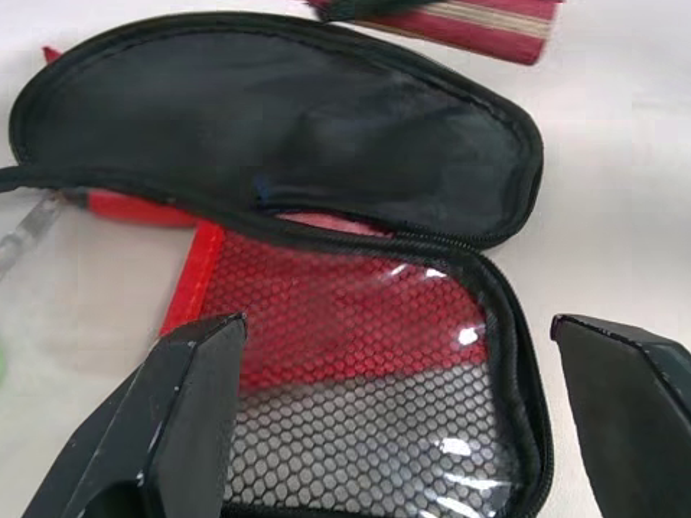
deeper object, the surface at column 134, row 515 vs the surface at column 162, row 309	surface at column 162, row 309
